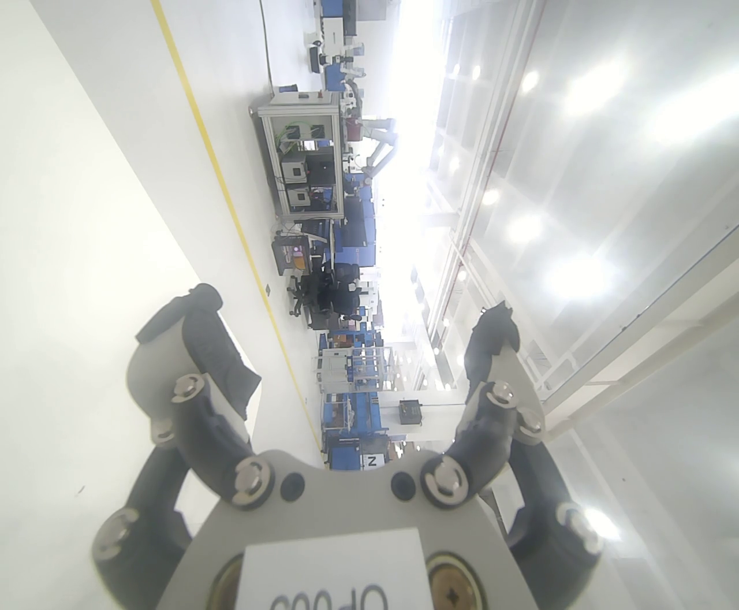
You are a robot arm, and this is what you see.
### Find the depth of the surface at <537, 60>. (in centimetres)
373.6

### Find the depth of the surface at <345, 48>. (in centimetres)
498.6

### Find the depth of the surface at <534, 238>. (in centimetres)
410.0

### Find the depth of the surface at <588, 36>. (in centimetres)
302.3

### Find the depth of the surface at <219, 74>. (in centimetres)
205.4

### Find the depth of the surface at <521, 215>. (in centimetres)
431.4

